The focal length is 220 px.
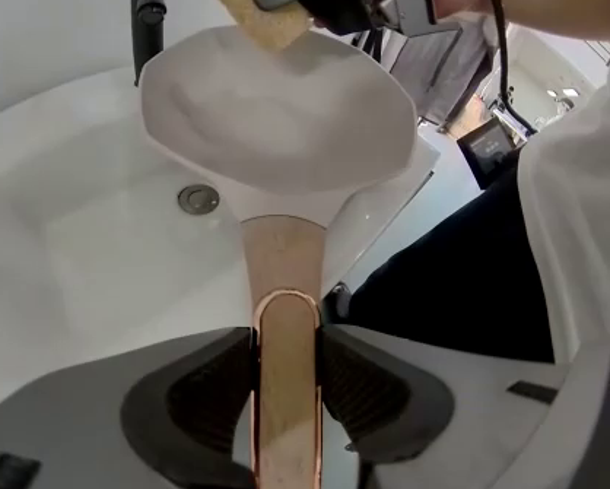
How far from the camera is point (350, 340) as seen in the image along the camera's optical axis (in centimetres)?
8.3

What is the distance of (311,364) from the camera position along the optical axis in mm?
104

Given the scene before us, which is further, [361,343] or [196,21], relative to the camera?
[196,21]

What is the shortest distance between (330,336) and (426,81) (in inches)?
34.21

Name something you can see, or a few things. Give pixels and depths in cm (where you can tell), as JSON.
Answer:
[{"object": "pan", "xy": [270, 127]}, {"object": "round drain", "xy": [199, 199], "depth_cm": 26.8}, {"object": "white sink", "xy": [21, 279]}]

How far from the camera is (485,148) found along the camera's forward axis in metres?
0.262

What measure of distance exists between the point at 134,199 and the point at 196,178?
3.51 inches

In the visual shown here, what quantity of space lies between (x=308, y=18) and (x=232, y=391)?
0.271 meters

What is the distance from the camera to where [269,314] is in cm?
10.5

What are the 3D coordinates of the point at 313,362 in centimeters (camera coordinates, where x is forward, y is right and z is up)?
(10.4, 0.5, -5.8)

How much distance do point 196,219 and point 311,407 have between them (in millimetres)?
237

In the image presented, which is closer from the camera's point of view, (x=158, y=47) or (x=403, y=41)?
(x=158, y=47)

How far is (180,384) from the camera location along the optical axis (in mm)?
53

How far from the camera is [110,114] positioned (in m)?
0.174

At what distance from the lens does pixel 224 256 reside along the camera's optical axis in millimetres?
242

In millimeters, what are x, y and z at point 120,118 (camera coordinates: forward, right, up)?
(181, -218, 144)

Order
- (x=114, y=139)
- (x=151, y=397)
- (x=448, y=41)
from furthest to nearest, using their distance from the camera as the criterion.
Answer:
1. (x=448, y=41)
2. (x=114, y=139)
3. (x=151, y=397)

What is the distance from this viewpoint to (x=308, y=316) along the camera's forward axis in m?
0.108
